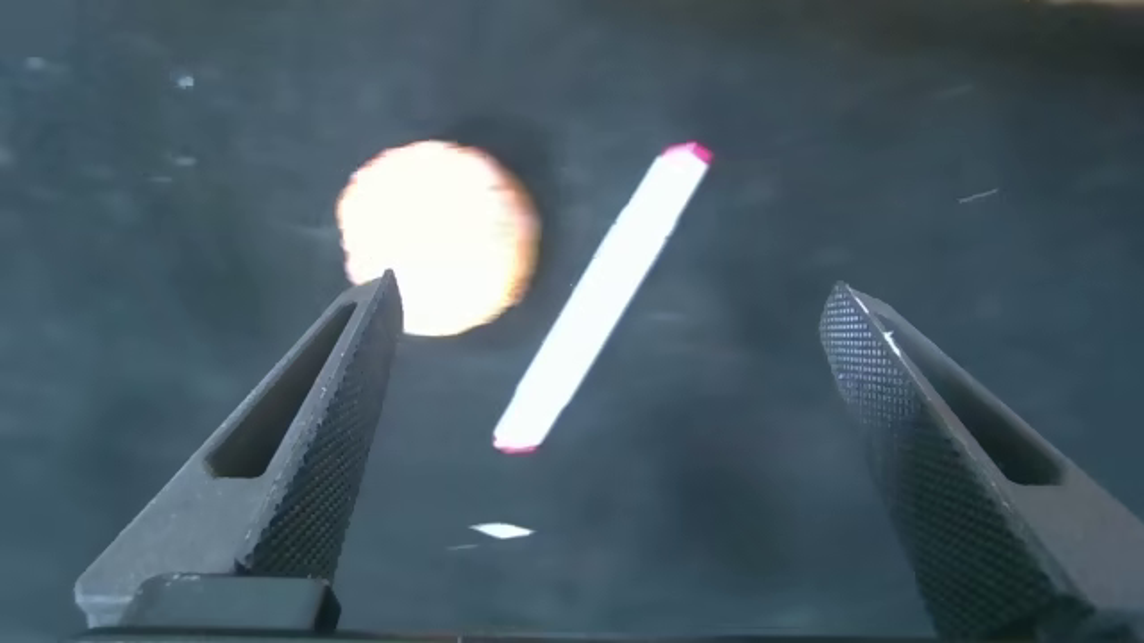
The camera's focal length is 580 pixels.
[INFO] gripper opening for the marker: 0.024m.
[INFO] length of the marker: 0.166m.
[INFO] Euclidean the marker near (599, 295)–the puff near (438, 233): 0.073m.
